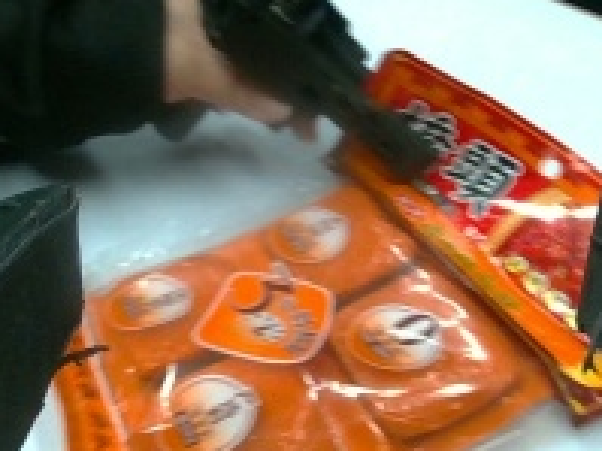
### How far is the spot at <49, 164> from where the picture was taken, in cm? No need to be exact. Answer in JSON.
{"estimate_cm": 41}

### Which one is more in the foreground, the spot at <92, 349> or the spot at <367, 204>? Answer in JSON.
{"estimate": "spot at <92, 349>"}

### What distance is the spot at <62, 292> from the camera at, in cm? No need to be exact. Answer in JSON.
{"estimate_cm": 9}

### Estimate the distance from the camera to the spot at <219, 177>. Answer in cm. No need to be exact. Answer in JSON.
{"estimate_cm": 39}

